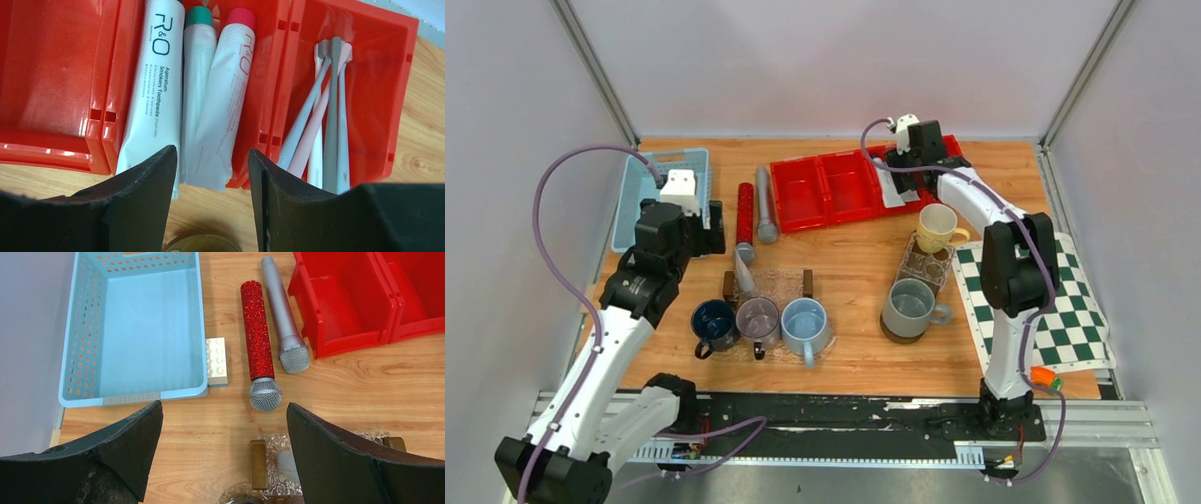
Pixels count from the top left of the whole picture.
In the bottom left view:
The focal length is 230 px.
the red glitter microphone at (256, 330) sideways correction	Right: 2.0 in.
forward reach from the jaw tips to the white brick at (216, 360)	6.2 in.
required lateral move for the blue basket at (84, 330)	Left.
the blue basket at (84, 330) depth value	14.8 in.
